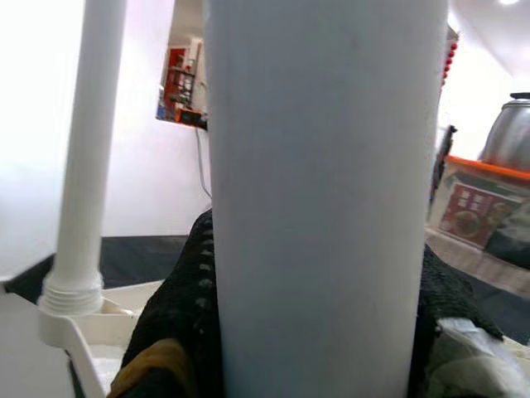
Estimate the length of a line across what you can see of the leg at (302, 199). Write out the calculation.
Real size: about 3.7 cm
Opposite edges: (213, 199), (426, 199)
Size in the image = 426 - 213 = 213 px
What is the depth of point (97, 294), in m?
0.386
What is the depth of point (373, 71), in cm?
5.0
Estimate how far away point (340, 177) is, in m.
0.051
